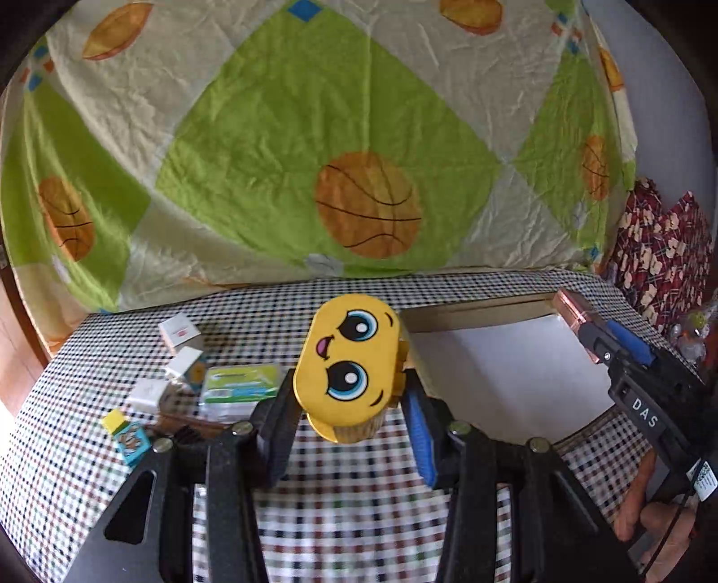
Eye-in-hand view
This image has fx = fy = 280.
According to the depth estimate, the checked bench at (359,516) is 153 millimeters from the camera.
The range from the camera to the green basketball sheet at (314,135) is 297 millimeters.
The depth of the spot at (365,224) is 373 millimeters.
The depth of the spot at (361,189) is 347 millimeters.
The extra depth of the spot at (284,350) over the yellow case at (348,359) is 206 millimeters.
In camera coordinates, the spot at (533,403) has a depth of 221 millimeters.
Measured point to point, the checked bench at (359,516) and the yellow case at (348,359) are 136 millimeters apart.
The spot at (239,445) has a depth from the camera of 68 millimeters.
